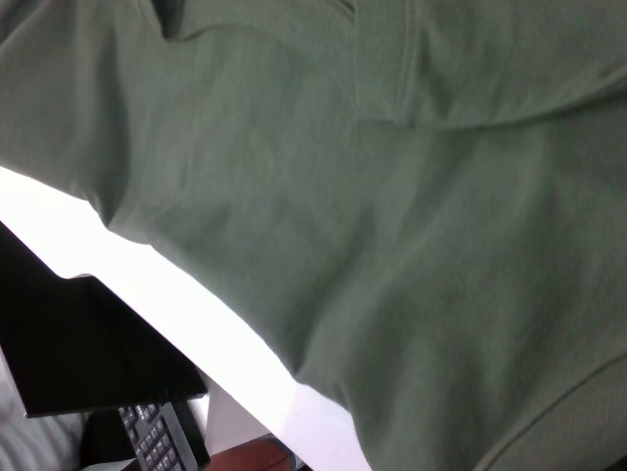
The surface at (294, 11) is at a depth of 27 centimetres.
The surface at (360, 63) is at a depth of 24 centimetres.
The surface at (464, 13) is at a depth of 21 centimetres.
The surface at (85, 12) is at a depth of 39 centimetres.
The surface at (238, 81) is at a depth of 30 centimetres.
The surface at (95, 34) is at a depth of 38 centimetres.
